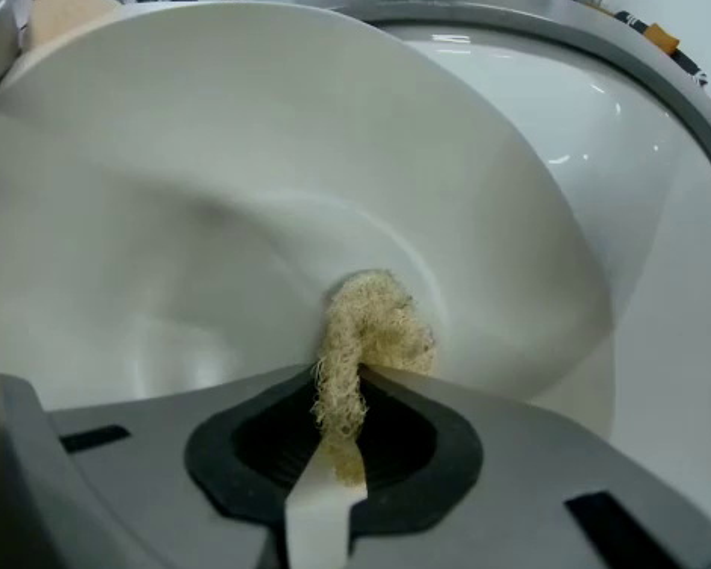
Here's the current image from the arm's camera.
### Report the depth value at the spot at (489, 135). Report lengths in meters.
0.103 m.

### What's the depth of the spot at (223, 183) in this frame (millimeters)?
106 mm.

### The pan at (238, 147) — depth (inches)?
4.0 in.

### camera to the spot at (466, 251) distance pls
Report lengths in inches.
4.7 in.

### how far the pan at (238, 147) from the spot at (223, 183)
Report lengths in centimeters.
2.2 cm.

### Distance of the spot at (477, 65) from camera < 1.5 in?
No.

